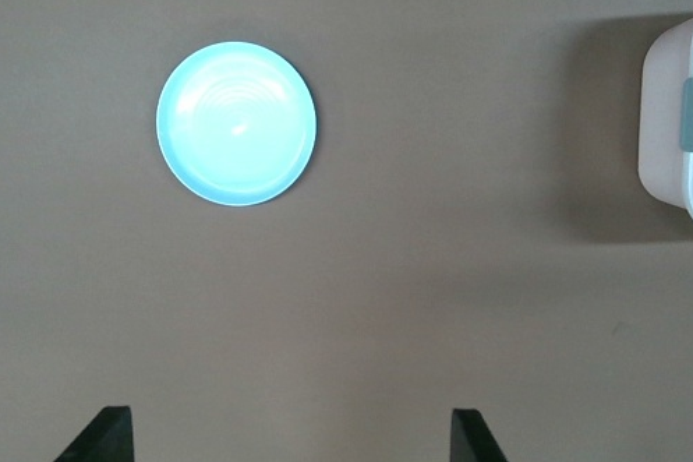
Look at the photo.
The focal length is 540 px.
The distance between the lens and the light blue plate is 24.4 inches.
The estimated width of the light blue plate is 7.2 inches.
